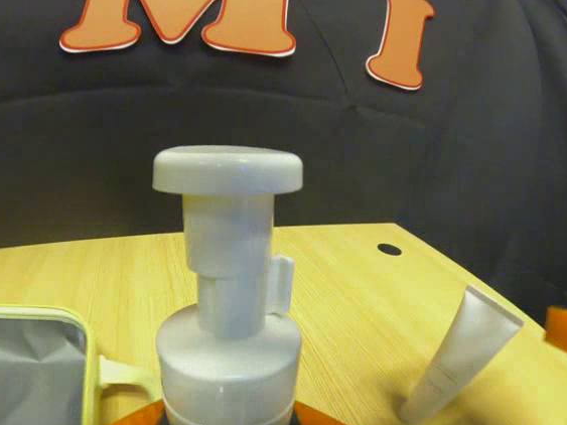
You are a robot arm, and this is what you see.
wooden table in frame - yes
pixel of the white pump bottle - (227, 345)
